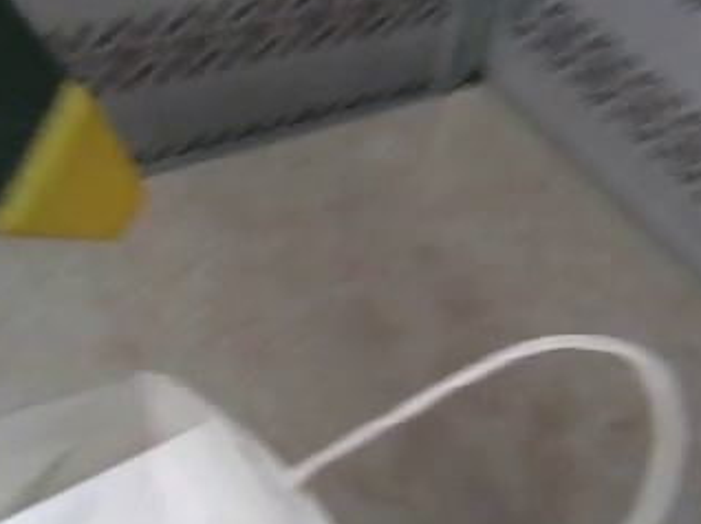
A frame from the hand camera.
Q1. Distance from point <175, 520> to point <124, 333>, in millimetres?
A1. around 369 millimetres

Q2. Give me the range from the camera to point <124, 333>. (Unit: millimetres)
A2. around 624 millimetres

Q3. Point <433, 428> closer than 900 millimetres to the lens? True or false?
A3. true

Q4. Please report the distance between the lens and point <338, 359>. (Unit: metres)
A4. around 0.625 metres

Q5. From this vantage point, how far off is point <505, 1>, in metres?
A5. around 0.887 metres

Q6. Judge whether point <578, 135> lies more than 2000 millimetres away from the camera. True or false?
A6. false

